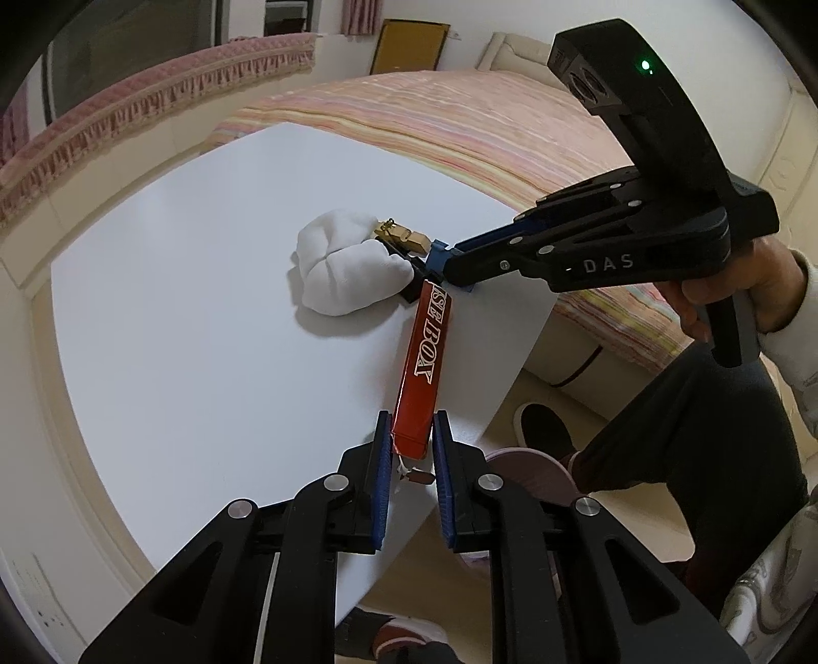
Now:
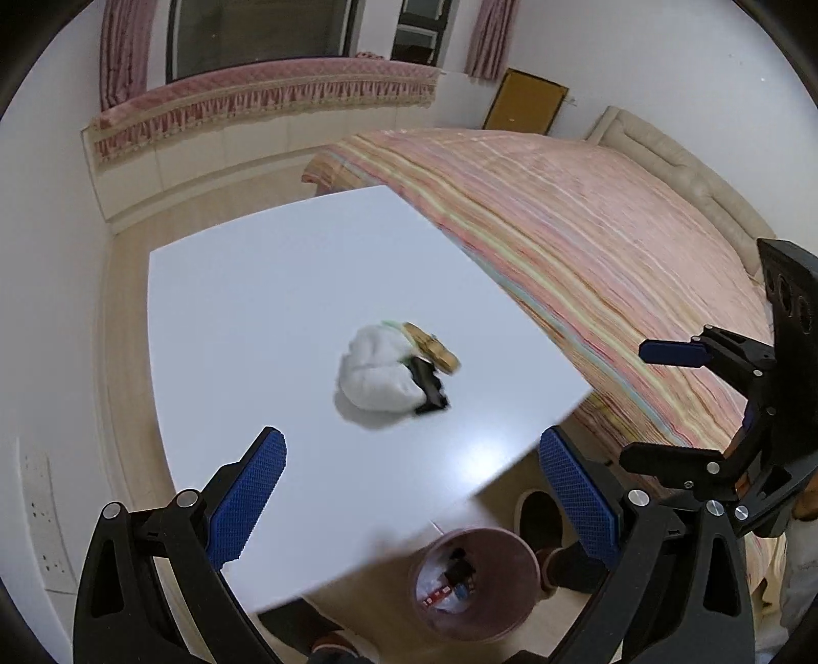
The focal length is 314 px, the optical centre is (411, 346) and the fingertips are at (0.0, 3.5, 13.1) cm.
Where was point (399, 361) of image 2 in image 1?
[368, 237]
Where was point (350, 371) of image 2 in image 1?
[307, 275]
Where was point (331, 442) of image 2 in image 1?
[310, 368]
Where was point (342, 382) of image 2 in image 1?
[300, 297]
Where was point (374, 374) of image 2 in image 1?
[345, 255]
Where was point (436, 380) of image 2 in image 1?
[416, 260]
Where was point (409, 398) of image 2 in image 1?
[401, 272]
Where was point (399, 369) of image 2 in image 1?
[374, 242]
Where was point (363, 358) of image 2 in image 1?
[320, 249]
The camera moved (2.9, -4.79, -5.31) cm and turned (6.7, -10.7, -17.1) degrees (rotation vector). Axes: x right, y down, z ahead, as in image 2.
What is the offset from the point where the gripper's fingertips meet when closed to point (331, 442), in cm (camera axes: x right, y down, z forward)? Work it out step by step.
In image 1: (310, 368)
Lens distortion: too large to triangulate
Depth by eye: about 20.0 cm
Right of the camera: about -5.5 cm
Down from the camera: about 6.5 cm
Offset = (right, down, depth) - fingertips = (-5.5, 6.5, 20.0) - (0.0, 3.5, 13.1) = (-5.5, 3.0, 6.9) cm
Between the fingers? no
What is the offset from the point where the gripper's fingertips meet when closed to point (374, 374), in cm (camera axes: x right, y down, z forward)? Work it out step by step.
In image 1: (345, 255)
Lens distortion: small
Corrected for the turn = (345, 255) rotated by (-6.7, 10.7, 17.1) degrees = (428, 288)
Disparity in y = 288 - 374 = -86 px
Pixels from centre = 288 - 346 = -58 px
Depth = (focal length * move down - pixels from centre * move ahead) / disparity = (314 * (-4.79) - (-58) * (-5.31)) / (-86) = (-1504.06 - 307.98) / (-86) = -1812.04 / (-86) = 21.1 cm
Right of the camera = (x - centre x) * depth / focal length = (374 - 411) * 21.1 / 314 = -2.5 cm
Down from the camera = (y - centre y) * depth / focal length = (374 - 346) * 21.1 / 314 = 1.9 cm
Offset = (right, down, depth) - fingertips = (-2.5, 1.9, 21.1) - (0.0, 3.5, 13.1) = (-2.5, -1.6, 8.0) cm
Between the fingers? no
